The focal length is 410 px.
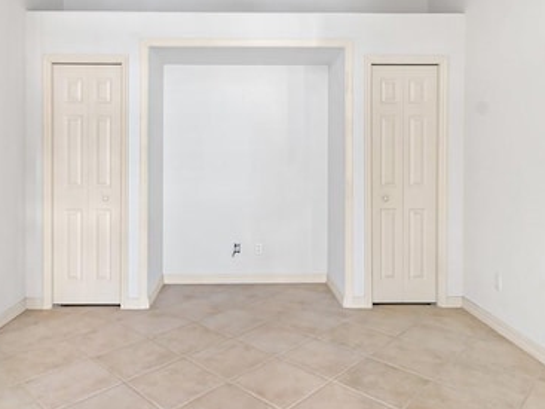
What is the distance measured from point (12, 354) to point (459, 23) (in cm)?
416

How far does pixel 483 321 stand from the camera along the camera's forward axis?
335cm

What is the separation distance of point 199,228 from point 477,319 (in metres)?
2.55

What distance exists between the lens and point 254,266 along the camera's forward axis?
4296mm

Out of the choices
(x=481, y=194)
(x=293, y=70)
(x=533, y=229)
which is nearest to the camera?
(x=533, y=229)

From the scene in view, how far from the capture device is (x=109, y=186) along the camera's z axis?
3348 mm

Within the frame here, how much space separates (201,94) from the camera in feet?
13.3

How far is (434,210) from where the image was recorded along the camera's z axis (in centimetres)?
364

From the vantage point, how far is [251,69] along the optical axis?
406 cm

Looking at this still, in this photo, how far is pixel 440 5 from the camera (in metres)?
3.90

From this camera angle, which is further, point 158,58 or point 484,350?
point 158,58

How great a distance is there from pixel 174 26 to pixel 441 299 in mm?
3205

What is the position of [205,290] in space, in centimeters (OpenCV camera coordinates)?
(-66, 82, 400)

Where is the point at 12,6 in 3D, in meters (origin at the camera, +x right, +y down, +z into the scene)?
(-2.02, -1.53, 2.90)

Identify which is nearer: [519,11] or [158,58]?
[519,11]

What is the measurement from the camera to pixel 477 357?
2.80 meters

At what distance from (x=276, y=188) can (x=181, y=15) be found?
1.90m

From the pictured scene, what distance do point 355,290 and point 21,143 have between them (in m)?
3.02

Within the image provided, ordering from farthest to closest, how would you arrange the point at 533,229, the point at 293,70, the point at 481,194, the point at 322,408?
the point at 293,70, the point at 481,194, the point at 533,229, the point at 322,408

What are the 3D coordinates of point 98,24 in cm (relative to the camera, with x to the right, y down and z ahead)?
(-144, -149, 315)

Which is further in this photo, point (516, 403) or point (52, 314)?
point (52, 314)

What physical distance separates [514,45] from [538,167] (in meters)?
0.87

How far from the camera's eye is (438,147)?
356 cm
